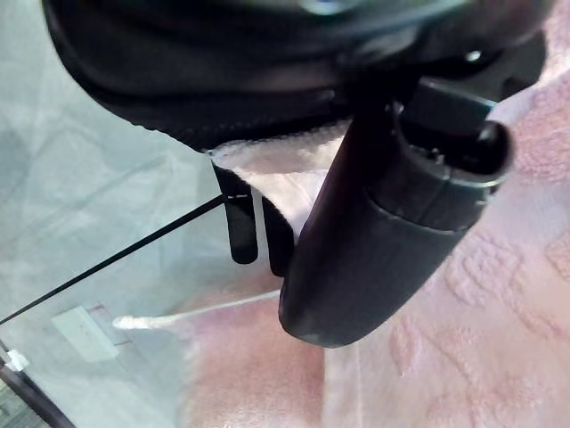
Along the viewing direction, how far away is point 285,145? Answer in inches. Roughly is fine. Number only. 3
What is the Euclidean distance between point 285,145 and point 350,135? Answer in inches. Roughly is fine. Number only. 1
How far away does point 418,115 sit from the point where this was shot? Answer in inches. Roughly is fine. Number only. 2
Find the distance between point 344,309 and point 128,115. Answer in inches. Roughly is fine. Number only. 3
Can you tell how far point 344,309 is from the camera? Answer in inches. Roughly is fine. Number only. 3
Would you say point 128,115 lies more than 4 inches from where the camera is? No
